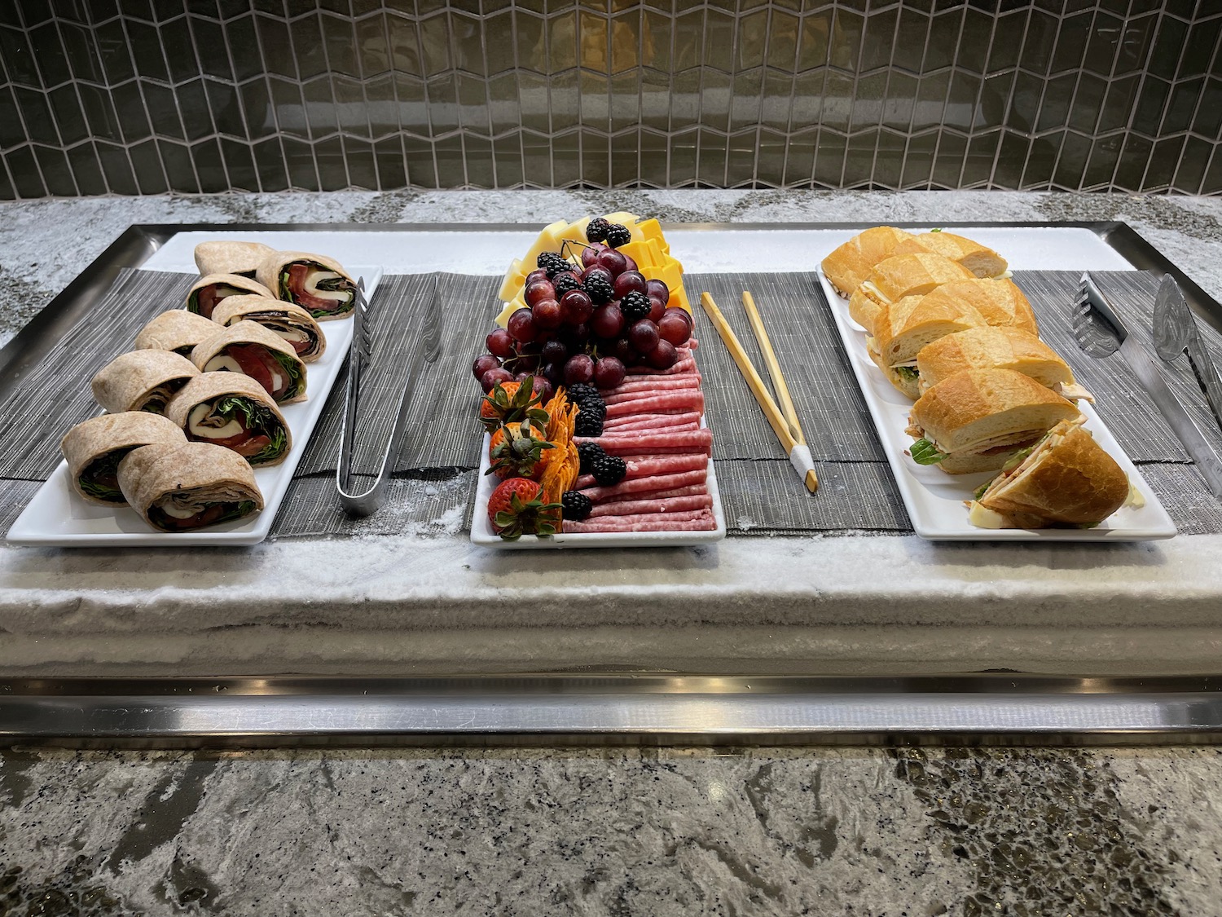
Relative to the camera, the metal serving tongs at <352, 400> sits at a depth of 78.4 centimetres.
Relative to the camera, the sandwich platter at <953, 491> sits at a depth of 74.1 centimetres.
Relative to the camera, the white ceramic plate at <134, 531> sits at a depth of 71.3 centimetres.
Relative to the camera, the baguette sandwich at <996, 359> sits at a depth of 74.7 centimetres.
